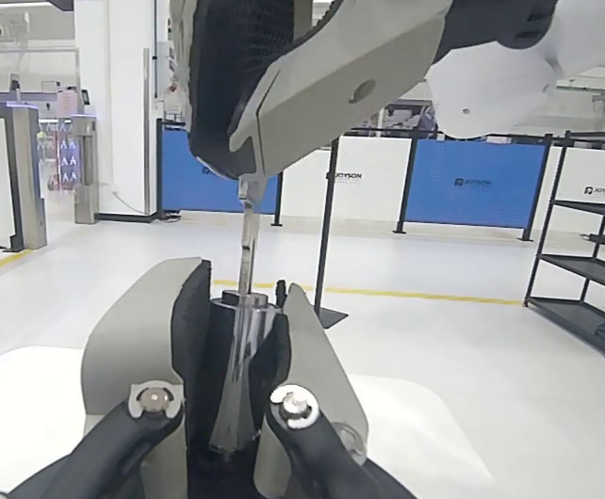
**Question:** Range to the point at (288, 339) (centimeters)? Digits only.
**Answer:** 10.4

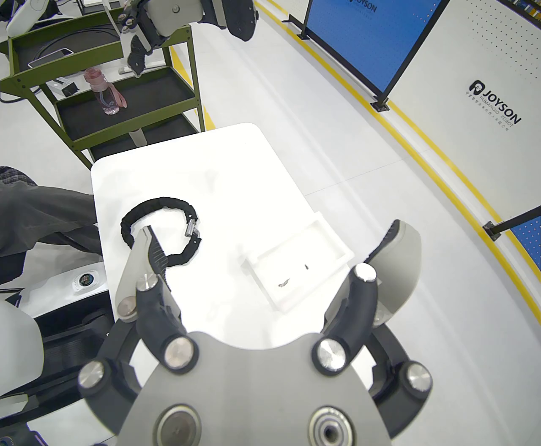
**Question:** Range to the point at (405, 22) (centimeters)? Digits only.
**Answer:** 155.1

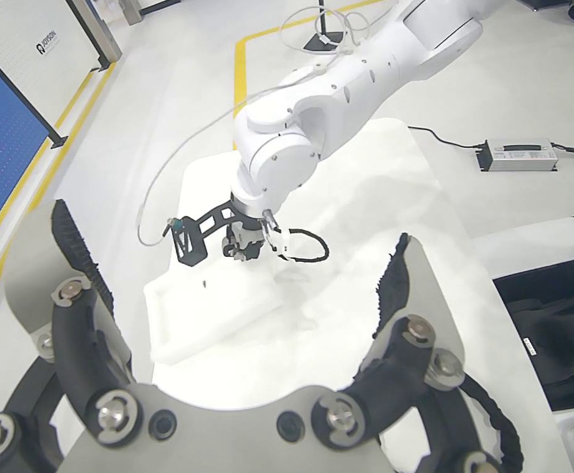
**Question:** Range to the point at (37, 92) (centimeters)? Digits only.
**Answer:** 213.8

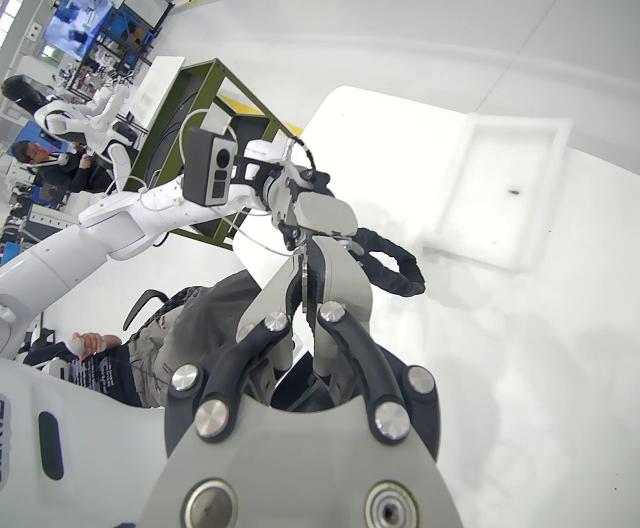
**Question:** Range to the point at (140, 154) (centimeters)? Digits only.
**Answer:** 102.9

